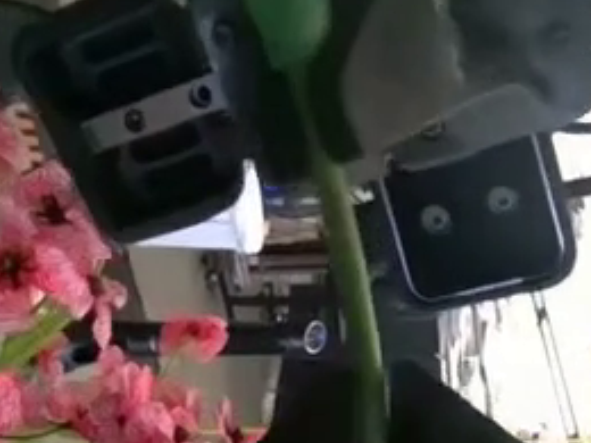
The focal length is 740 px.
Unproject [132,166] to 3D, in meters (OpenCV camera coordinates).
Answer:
(-0.047, -0.015, 0.212)

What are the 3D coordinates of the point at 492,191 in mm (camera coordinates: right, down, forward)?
(55, -8, 207)

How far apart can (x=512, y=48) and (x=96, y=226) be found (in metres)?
0.121

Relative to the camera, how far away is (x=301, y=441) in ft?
0.258

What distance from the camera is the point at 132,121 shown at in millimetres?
200

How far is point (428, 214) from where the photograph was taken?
21.1 centimetres

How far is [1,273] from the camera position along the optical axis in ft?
0.598

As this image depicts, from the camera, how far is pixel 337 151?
4.41 inches

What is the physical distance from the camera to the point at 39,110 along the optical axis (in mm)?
201

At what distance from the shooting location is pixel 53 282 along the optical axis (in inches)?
7.43

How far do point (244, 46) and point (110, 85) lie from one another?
52 mm

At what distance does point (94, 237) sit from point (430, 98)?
0.115 m

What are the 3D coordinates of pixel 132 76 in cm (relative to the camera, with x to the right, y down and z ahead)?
(-4.4, -3.9, 20.3)

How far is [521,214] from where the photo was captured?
20.6 cm

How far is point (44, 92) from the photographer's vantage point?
0.200 m
